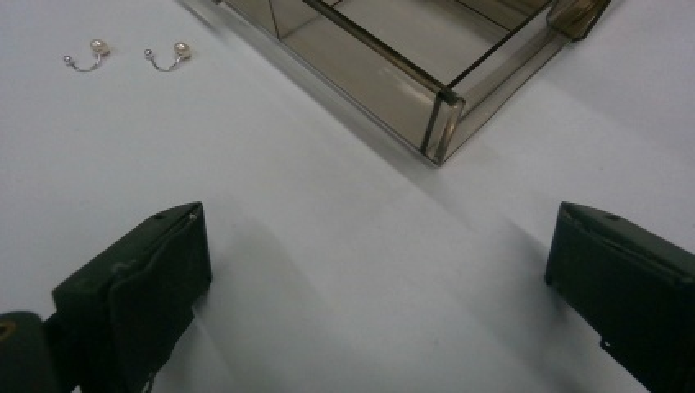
I need to know which is nearer the camera, the earrings at (100, 48) or the surface at (408, 146).
The surface at (408, 146).
Tell me if the surface at (613, 307) is farther away than the surface at (513, 279). Write 1 for yes and 0 for no.
0
Please compute the straight-line distance between the earrings at (100, 48) and the surface at (420, 318).
Around 15.1 cm.
Which is closest to the camera between the surface at (582, 144) and the surface at (233, 40)?
The surface at (582, 144).
what is distance of the surface at (420, 318) to the camera
Around 9.3 cm.
